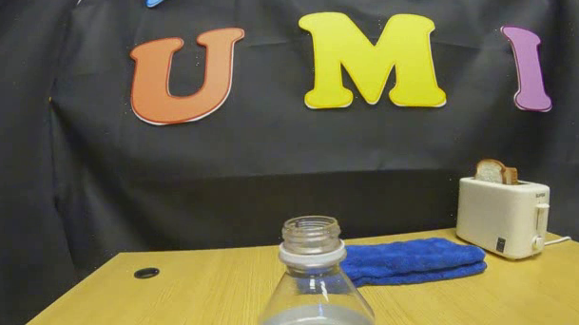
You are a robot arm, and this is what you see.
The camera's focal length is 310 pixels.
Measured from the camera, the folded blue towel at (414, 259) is 41.6 cm away.
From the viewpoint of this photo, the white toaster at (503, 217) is 45.8 cm away.
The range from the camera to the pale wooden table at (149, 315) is 33.7 cm.
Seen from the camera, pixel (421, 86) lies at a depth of 64.5 cm.
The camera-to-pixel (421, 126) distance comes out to 64.5 cm.
